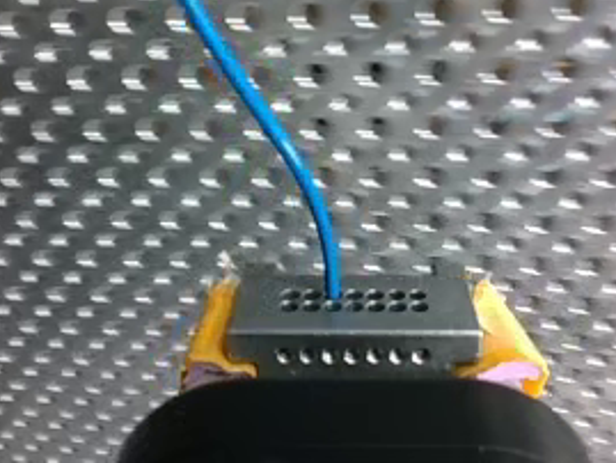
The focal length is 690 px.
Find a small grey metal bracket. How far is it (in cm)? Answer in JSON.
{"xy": [397, 331], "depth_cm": 11.9}
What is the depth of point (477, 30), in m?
0.214
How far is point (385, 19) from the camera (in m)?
0.215
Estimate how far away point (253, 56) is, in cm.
22.7
